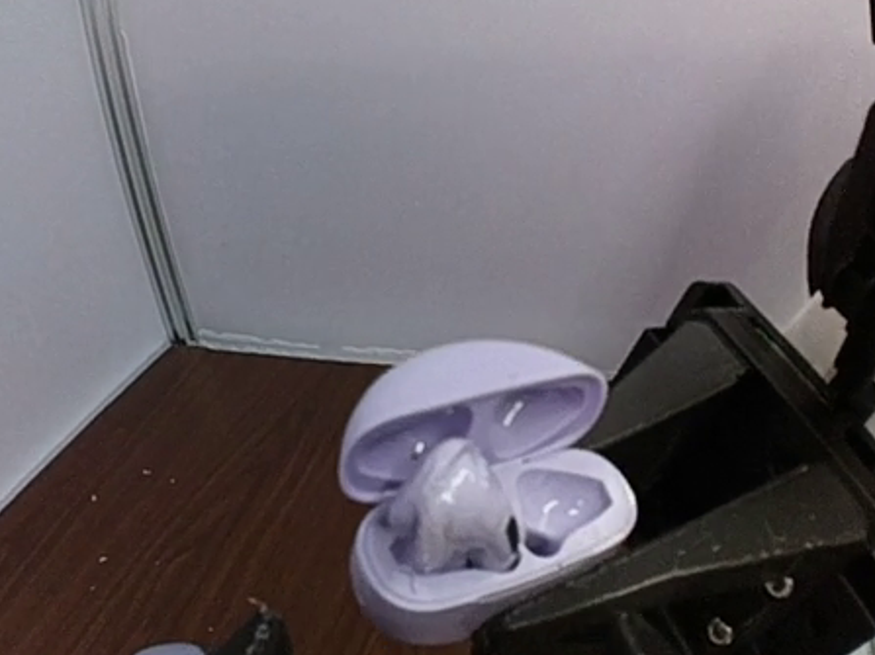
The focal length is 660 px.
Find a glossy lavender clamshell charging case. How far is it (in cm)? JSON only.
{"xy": [525, 401], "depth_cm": 10.7}
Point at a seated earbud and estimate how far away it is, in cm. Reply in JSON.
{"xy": [451, 515], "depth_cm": 8.4}
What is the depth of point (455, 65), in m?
0.60
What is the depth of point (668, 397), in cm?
13.3
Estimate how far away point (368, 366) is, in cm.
71.8
